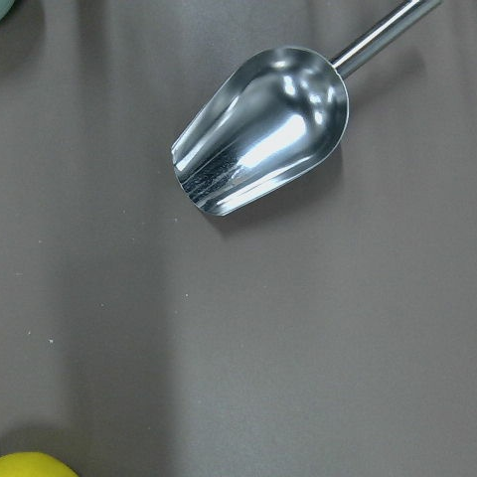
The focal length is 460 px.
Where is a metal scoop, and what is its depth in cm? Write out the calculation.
Location: (264, 129)
Endpoints: (262, 51), (346, 129)
Apparent span = sqrt((346 - 262)**2 + (129 - 51)**2) = 115 px
True span ~ 8.8 cm
Depth = focal length * true span / apparent span = 460 * 8.8 / 115 = 35.2 cm
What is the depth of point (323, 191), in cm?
38.1
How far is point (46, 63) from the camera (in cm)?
39.4
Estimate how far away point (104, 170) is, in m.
0.387
